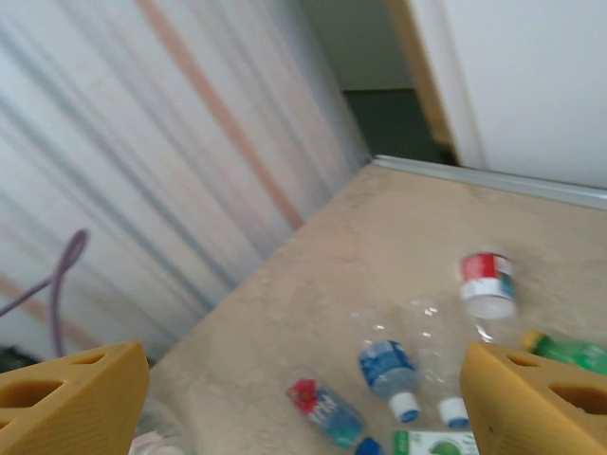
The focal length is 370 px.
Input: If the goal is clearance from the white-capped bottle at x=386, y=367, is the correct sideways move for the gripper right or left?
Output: left
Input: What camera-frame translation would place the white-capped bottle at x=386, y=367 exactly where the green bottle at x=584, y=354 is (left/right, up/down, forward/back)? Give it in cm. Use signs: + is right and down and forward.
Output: (17.7, -4.6, -9.0)
